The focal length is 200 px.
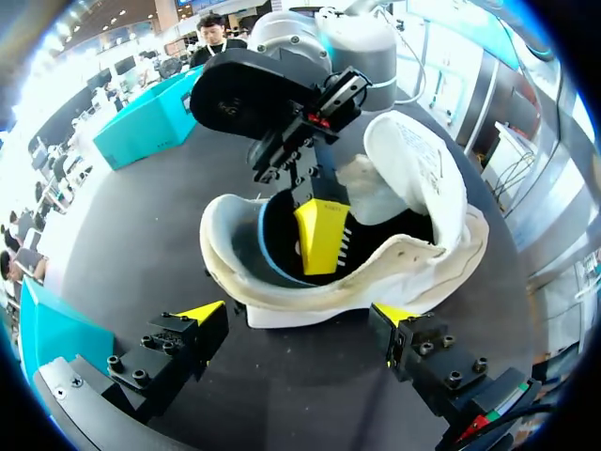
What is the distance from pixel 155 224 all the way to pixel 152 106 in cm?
26.2

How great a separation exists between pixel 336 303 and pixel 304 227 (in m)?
0.051

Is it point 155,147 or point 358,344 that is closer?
point 358,344

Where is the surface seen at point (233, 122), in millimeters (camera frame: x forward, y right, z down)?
(129, -50, -81)

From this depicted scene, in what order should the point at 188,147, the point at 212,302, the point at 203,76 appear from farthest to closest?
the point at 188,147, the point at 212,302, the point at 203,76

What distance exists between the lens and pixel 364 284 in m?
0.106

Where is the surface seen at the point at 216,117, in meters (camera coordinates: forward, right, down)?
(0.121, -0.061, -0.083)

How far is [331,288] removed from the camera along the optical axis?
107 millimetres

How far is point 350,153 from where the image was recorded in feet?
0.984

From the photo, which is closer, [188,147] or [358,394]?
[358,394]

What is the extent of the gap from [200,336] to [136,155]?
21.46 inches

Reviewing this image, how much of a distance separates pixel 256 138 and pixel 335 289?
130mm

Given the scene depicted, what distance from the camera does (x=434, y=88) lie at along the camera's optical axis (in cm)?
195.7

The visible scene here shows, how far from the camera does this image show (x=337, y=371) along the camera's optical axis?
147 mm

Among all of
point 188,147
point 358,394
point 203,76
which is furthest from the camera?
point 188,147

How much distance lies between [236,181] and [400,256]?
25.4cm

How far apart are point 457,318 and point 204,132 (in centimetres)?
56.8

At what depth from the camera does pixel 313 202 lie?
99 millimetres

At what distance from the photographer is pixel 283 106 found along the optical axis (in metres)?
0.122

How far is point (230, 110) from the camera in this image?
0.117 m

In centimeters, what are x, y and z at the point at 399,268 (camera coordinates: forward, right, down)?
(10.4, 5.8, 2.2)

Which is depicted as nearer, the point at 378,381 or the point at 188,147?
the point at 378,381

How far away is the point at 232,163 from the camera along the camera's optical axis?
0.308m
